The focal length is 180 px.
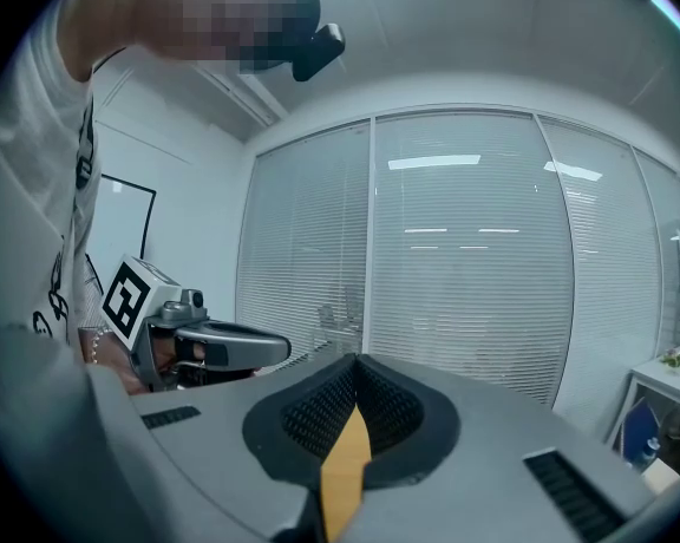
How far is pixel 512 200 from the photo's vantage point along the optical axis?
67.5 centimetres

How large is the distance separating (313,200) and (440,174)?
0.818 meters

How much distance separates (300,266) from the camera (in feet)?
3.687

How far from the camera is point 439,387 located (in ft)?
0.195

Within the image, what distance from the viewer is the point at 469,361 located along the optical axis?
689 millimetres

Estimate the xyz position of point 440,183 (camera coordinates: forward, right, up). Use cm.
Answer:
(84.7, 56.2, 49.5)

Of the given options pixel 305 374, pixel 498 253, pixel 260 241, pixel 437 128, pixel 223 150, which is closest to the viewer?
pixel 305 374

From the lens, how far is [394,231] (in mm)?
922

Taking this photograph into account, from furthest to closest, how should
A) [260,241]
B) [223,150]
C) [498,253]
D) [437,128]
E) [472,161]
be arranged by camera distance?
[223,150] > [260,241] > [437,128] > [472,161] > [498,253]

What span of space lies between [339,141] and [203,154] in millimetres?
1337

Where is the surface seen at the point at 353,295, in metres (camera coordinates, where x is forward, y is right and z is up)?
(0.968, 0.073, -0.133)

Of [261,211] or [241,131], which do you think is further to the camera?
[241,131]

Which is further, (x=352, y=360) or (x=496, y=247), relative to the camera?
(x=496, y=247)

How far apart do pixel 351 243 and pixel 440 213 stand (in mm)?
524

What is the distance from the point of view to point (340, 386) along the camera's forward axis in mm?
87

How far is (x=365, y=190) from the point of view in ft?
3.331

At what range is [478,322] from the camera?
0.700 metres

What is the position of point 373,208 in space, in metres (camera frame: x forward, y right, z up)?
(0.984, 0.192, 0.366)

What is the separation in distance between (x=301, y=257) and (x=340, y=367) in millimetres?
1073

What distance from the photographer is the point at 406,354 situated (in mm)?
820

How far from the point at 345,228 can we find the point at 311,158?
67.9 cm

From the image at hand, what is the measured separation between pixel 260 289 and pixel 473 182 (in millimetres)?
1527

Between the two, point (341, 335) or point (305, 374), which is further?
point (341, 335)
